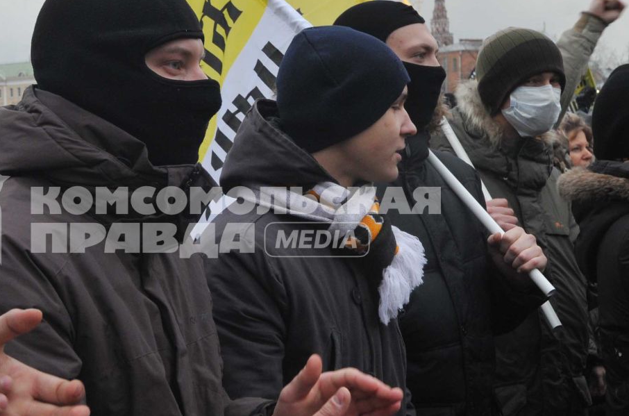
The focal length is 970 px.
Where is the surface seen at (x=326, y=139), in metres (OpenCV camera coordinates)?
(0.03, -0.20, 2.92)

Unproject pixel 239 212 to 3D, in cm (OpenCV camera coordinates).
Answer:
(-21, 1, 270)

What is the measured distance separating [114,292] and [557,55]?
3294 millimetres

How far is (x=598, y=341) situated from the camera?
525 cm

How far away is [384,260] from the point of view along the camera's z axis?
2.72 meters

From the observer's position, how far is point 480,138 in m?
4.58

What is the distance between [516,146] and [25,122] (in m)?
3.07

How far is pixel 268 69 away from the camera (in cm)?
415

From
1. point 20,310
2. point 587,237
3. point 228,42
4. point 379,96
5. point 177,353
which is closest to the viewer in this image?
point 20,310

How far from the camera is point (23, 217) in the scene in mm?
1767

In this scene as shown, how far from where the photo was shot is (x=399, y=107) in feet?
10.1

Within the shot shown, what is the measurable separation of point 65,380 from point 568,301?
3292 mm

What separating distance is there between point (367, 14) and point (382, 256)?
4.99ft

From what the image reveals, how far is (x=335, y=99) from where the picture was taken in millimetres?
2901

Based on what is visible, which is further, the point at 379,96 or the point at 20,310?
the point at 379,96

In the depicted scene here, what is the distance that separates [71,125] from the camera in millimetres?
1918

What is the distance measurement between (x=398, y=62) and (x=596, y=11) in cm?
317

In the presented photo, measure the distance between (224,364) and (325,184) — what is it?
2.07 feet

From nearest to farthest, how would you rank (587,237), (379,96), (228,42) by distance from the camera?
(379,96) → (587,237) → (228,42)

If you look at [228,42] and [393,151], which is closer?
[393,151]

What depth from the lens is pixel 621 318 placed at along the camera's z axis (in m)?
3.44

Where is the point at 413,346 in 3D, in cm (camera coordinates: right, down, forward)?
(32, 45, 326)

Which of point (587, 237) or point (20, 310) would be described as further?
point (587, 237)
